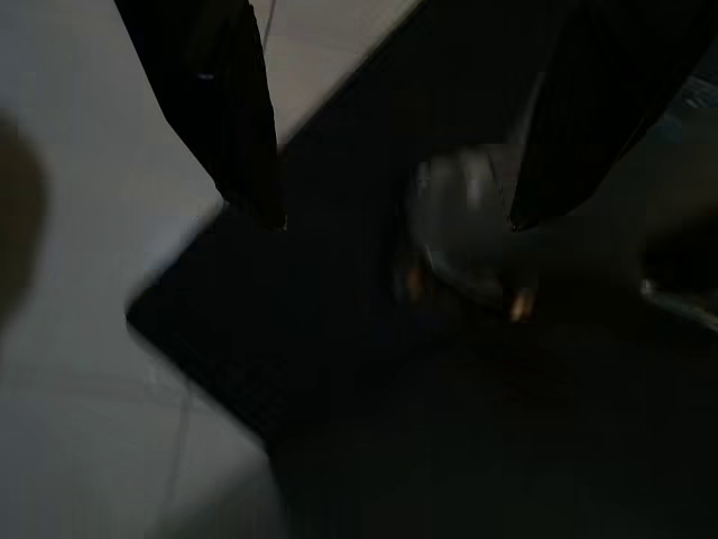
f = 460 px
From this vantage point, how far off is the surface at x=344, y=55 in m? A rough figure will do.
0.69 meters
